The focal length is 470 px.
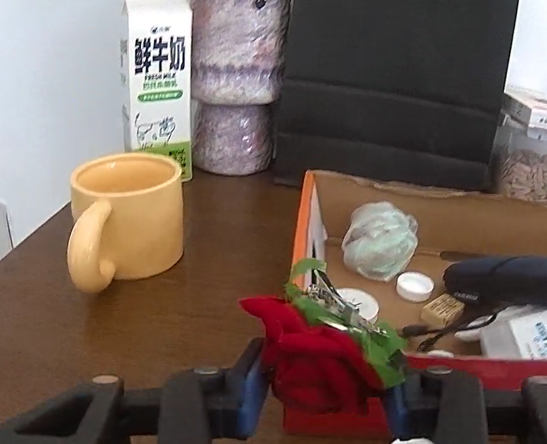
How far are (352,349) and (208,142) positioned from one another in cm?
49.2

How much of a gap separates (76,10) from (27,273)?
47.4cm

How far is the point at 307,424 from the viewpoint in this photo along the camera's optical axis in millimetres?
234

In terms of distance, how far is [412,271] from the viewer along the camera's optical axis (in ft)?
1.303

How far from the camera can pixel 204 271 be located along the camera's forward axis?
0.388m

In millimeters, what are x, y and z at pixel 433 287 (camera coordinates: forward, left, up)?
(361, -129, -53)

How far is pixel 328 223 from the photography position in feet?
1.396

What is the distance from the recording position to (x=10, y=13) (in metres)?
0.658

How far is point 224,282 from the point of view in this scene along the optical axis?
37.4cm

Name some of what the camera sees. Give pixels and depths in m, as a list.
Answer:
- red rose [311,361]: 0.117 m
- black paper bag [400,62]: 0.490 m
- milk carton [157,74]: 0.489 m
- dark pouch [515,277]: 0.285 m
- yellow mug [126,217]: 0.341 m

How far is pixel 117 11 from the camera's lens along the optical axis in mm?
627

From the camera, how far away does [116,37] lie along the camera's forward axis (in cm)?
64.4

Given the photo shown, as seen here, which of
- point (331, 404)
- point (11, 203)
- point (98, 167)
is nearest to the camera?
point (331, 404)

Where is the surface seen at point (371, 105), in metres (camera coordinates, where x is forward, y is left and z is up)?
(0.516, -0.111, 0.134)

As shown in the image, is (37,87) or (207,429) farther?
(37,87)

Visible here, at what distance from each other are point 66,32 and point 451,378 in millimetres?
754

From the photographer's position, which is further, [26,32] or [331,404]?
[26,32]

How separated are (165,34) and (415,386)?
47.0cm
